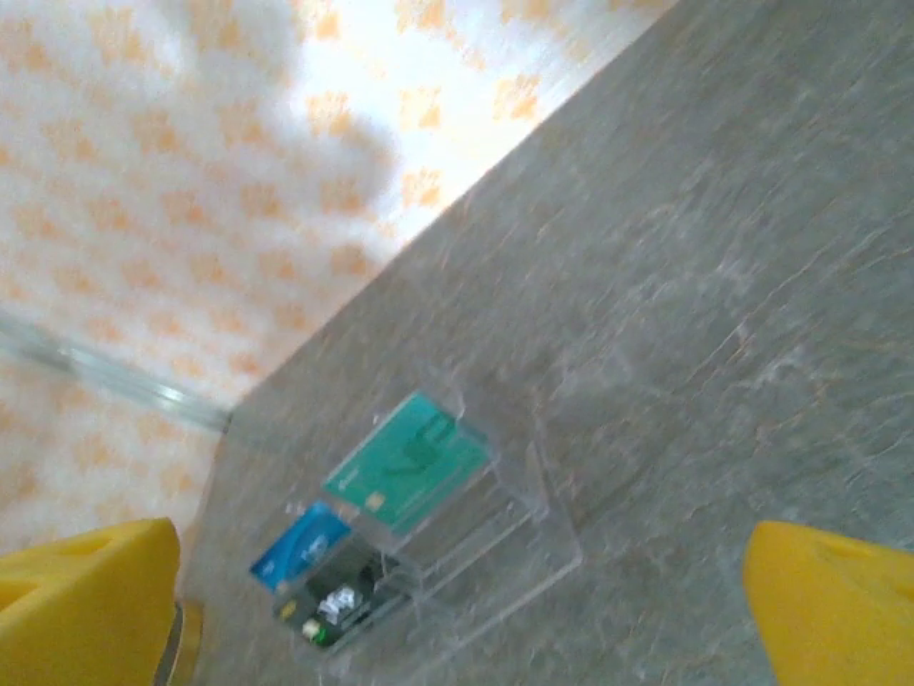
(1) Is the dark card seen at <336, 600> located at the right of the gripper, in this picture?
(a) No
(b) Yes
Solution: (a)
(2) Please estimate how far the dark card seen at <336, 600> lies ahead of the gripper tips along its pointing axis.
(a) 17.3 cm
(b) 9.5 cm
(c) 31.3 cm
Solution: (a)
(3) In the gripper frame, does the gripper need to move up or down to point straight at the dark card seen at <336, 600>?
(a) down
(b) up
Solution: (a)
